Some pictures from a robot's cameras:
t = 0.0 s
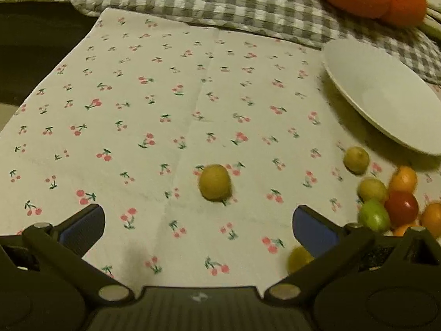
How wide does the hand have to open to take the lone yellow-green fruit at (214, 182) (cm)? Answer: Approx. 2.6 cm.
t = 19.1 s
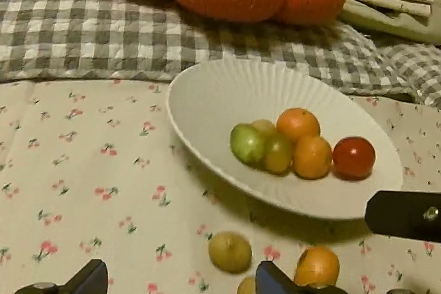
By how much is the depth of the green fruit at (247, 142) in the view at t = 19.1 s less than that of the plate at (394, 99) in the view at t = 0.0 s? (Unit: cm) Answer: 5.9 cm.
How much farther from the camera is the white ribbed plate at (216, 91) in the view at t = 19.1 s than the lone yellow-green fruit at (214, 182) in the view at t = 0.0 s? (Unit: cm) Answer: 11.8 cm.
